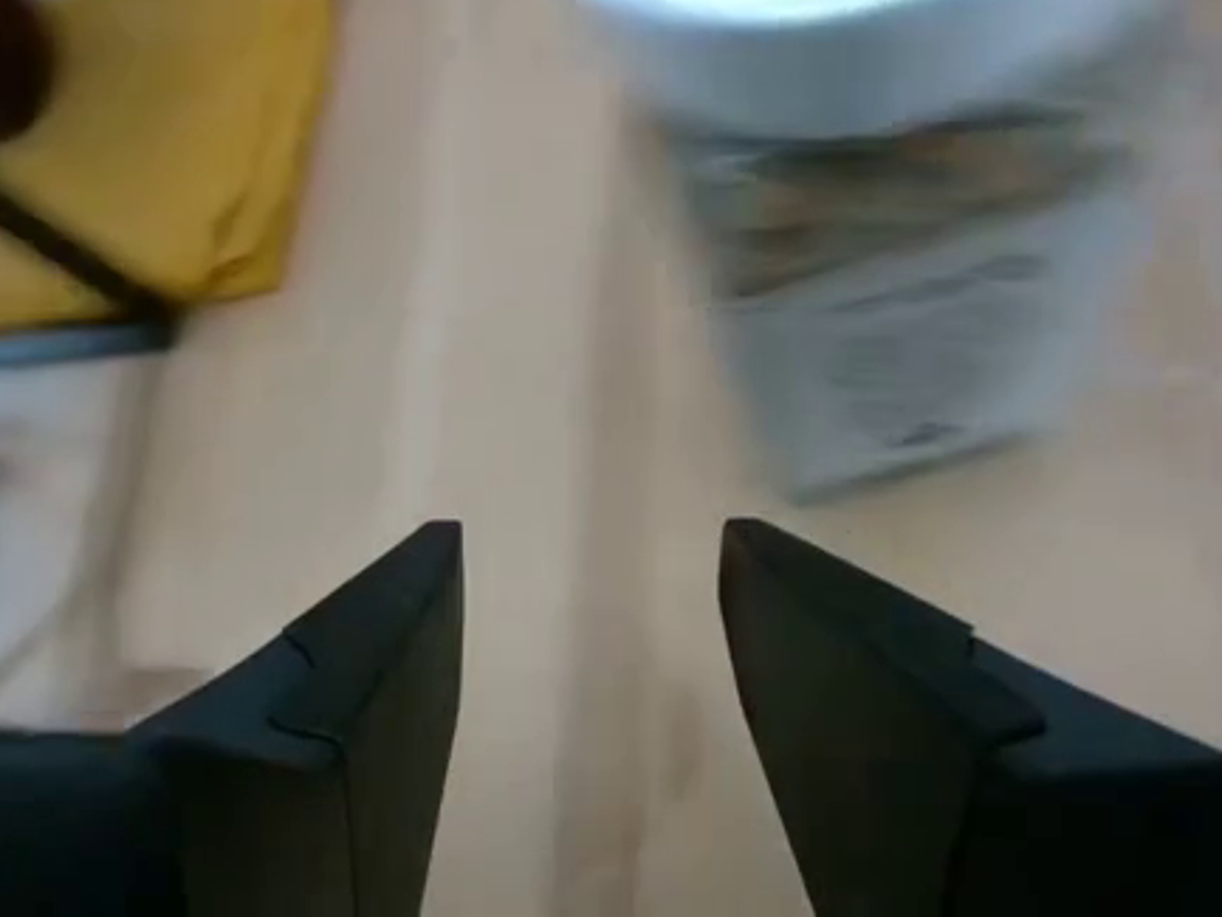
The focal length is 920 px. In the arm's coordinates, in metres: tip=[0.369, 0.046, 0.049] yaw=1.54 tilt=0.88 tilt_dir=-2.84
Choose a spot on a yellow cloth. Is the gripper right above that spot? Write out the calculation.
Yellow cloth: pixel (156, 165)
Where the gripper would land: (669, 658)
Gap right in the picture ≈ -0.118 m
Gap up in the picture ≈ 0.132 m
Picture right, in the arm's axes = (cos(yaw), sin(yaw)) = (cos(1.54), sin(1.54)) = (0.031, 1.000)
Picture up, in the arm's axes = (-sin(yaw), cos(yaw)) = (-1.000, 0.031)
Move = gap right * picture right + gap up * picture up = -0.118 * (0.031, 1.000) + 0.132 * (-1.000, 0.031) = (-0.136, -0.114) m
Target = tip + move = (0.369, 0.046) + (-0.136, -0.114) = (0.233, -0.068) m
Distance to move = sqrt((-0.136)^2 + (-0.114)^2) = 0.177 m
Lined up (within 0.02 m)? 0.177 >= 0.02, so no
